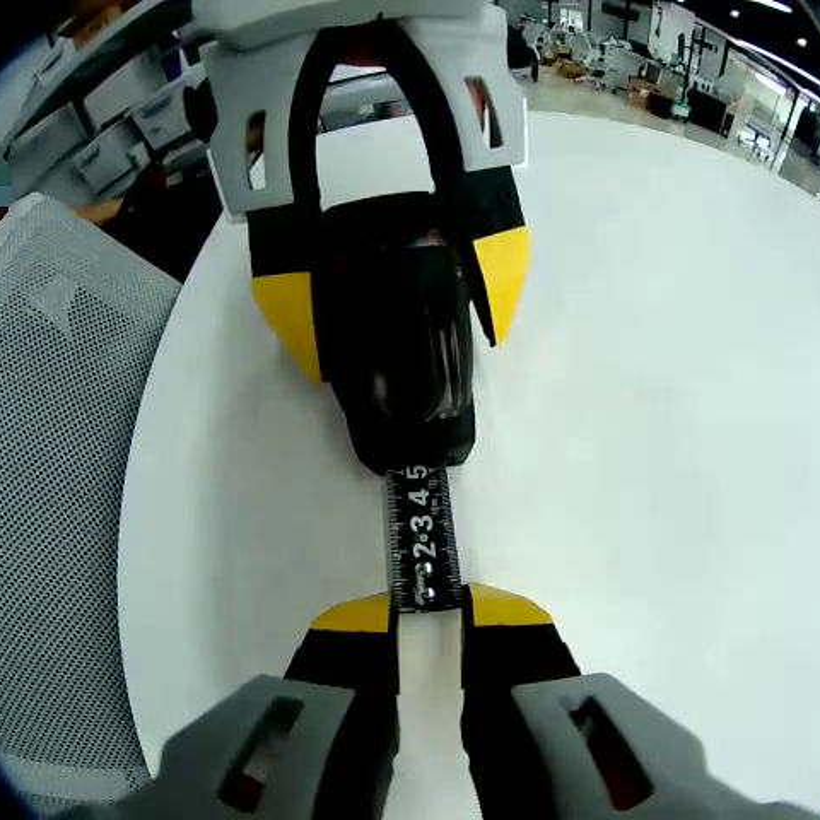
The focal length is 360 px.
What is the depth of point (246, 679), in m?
0.111
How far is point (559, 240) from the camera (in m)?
0.201
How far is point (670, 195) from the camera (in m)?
0.232
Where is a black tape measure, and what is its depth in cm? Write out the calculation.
Position in the image: (426, 581)
Endpoints: (388, 541), (453, 535)
Apparent size = √((453 − 388)² + (541 − 535)²) = 65 px
Real size ≈ 2.2 cm
Distance from the camera = focal length × real size / apparent size = 360 × 2.2 / 65 = 12.2 cm
